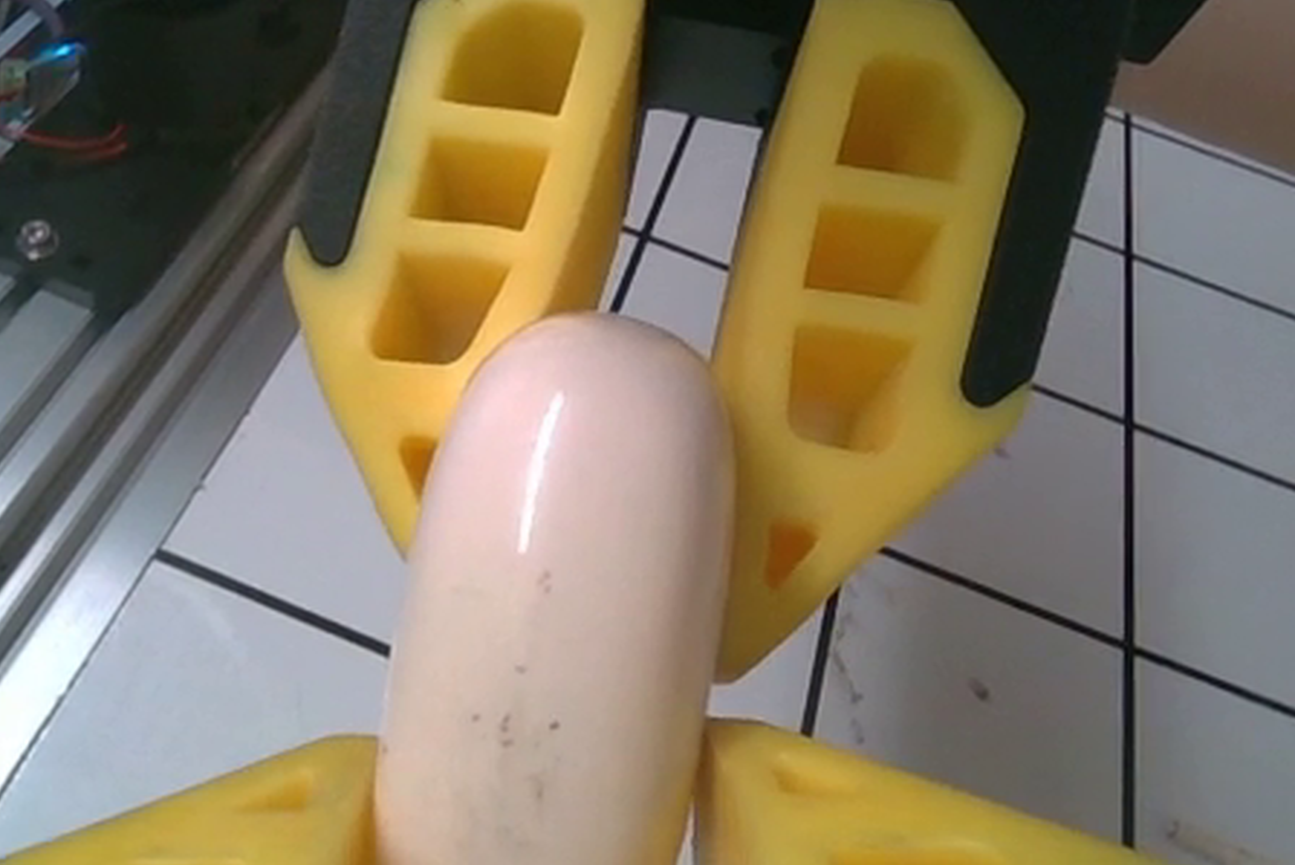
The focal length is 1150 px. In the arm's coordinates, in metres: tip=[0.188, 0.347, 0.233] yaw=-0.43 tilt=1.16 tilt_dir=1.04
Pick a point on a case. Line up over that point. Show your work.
Case: at (559, 672)
Spot straight below the gripper: (539, 789)
Offset right in the picture: about -0.004 m
Offset up in the picture: about 0.000 m
Picture right, in the arm's axes = (cos(yaw), sin(yaw)) = (cos(-0.43), sin(-0.43)) = (0.909, -0.417)
Picture up, in the arm's axes = (-sin(yaw), cos(yaw)) = (0.417, 0.909)
Move = offset right * picture right + offset up * picture up = -0.004 * (0.909, -0.417) + 0.000 * (0.417, 0.909) = (-0.004, 0.002) m
Target = tip + move = (0.188, 0.347) + (-0.004, 0.002) = (0.184, 0.349) m
Distance to move = sqrt((-0.004)^2 + 0.002^2) = 0.004 m
Lined up already (within 0.02 m)? 0.004 < 0.02, so yes
